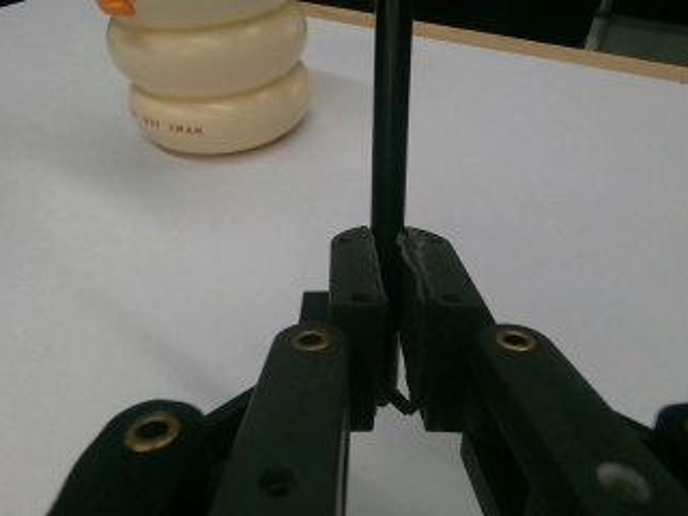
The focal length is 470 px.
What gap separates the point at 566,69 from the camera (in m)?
0.33

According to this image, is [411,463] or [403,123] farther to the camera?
[411,463]

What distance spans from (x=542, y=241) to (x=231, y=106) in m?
0.16

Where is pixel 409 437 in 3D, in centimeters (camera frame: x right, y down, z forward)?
(1.9, 5.3, 13.7)

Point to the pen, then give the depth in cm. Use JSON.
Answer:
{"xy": [390, 106], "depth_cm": 8.0}

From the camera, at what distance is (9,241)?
0.679 feet

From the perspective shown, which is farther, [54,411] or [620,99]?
[620,99]

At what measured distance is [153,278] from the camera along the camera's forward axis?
0.19 m

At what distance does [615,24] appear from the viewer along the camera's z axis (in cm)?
139.3

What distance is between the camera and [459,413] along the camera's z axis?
0.249ft

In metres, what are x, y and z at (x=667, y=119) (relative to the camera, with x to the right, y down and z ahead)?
(0.192, -0.082, 0.272)

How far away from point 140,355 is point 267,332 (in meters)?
0.04

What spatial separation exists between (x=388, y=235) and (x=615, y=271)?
14.0 centimetres

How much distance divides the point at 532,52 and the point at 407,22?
380mm

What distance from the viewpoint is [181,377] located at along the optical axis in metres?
0.15

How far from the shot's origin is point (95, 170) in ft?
0.81

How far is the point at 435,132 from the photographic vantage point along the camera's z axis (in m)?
0.27

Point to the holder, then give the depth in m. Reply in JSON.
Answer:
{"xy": [207, 74], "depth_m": 0.216}

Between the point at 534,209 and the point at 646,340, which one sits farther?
the point at 534,209
